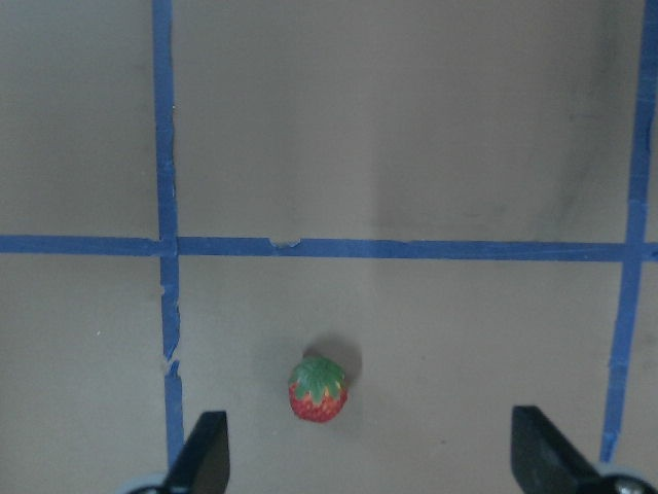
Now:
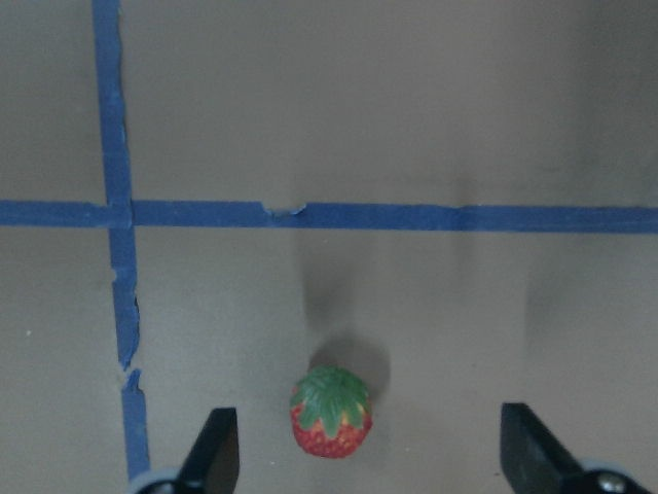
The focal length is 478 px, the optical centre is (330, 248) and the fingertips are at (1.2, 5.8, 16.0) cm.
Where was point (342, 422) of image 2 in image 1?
[325, 394]
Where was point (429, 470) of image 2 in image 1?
[392, 437]
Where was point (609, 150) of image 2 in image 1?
[512, 201]
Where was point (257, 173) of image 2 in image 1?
[266, 218]
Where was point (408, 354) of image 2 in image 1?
[375, 349]
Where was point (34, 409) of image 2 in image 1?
[99, 391]
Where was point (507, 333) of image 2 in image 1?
[446, 334]
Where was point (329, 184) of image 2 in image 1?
[317, 226]
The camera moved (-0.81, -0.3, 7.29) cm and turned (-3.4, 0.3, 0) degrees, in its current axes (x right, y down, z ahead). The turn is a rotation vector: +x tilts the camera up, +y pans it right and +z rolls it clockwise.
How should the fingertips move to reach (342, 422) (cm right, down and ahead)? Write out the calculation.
Same point in image 1: (325, 394)
Lens distortion: small
With the camera's turn undone = (325, 394) rotated by (3.4, -0.3, 0) degrees = (323, 364)
Shift in y = 364 − 422 = -58 px
Pixels from centre = 364 − 248 = 116 px
Depth = (focal length × move down − pixels from centre × move ahead) / shift = (478 × (-0.3) − 116 × 7.29) / (-58) = (-143.4 − 845.64) / (-58) = -989.04 / (-58) = 17.1 cm
Right of the camera = (x − centre x) × depth / focal length = (342 − 330) × 17.1 / 478 = 0.4 cm
Down from the camera = (y − centre y) × depth / focal length = (422 − 248) × 17.1 / 478 = 6.2 cm
Offset = (right, down, depth) − fingertips = (0.4, 6.2, 17.1) − (1.2, 5.8, 16.0) = (-0.8, 0.4, 1.1) cm
If I closed now, would that point be between the fingertips? maybe
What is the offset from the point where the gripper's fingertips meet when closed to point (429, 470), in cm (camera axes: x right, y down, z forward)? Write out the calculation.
Same point in image 1: (392, 437)
Lens distortion: small
With the camera's turn undone = (392, 437) rotated by (3.4, -0.3, 0) degrees = (388, 405)
Shift in y = 405 − 470 = -65 px
Pixels from centre = 405 − 248 = 157 px
Depth = (focal length × move down − pixels from centre × move ahead) / shift = (478 × (-0.3) − 157 × 7.29) / (-65) = (-143.4 − 1144.53) / (-65) = -1287.93 / (-65) = 19.8 cm
Right of the camera = (x − centre x) × depth / focal length = (429 − 330) × 19.8 / 478 = 4.1 cm
Down from the camera = (y − centre y) × depth / focal length = (470 − 248) × 19.8 / 478 = 9.2 cm
Offset = (right, down, depth) − fingertips = (4.1, 9.2, 19.8) − (1.2, 5.8, 16.0) = (2.9, 3.4, 3.8) cm
If I closed now, would that point be between the fingertips? no
